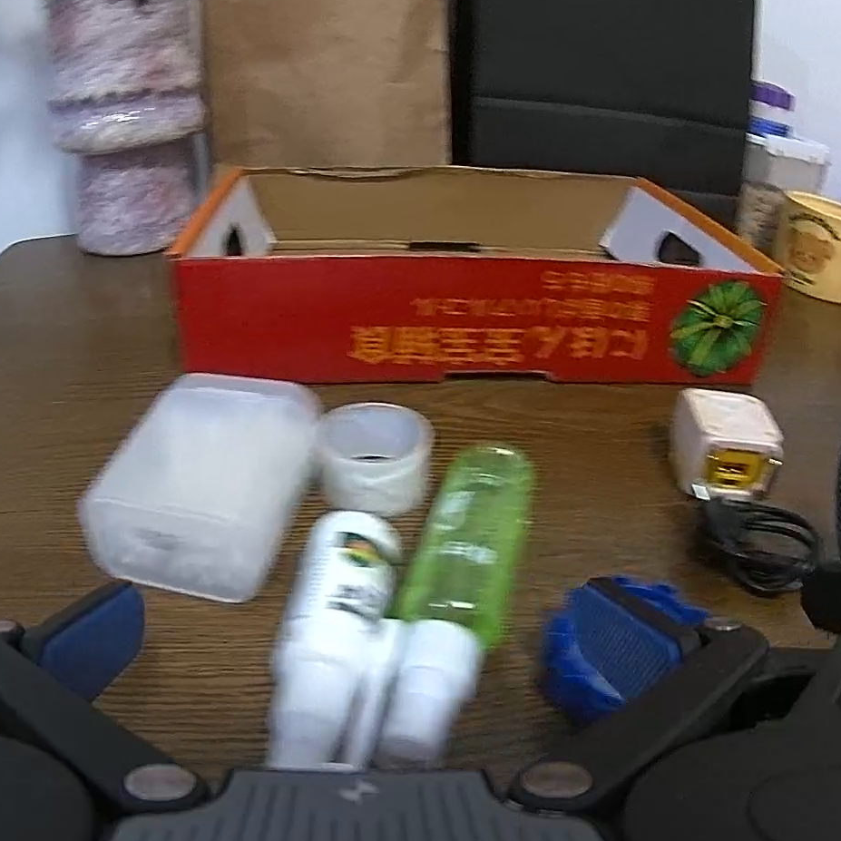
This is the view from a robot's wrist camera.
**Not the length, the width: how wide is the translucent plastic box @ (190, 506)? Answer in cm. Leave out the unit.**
6.8

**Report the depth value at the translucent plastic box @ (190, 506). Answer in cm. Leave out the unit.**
21.3

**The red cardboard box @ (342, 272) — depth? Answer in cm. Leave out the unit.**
31.2

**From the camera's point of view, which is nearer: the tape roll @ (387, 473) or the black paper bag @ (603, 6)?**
tape roll

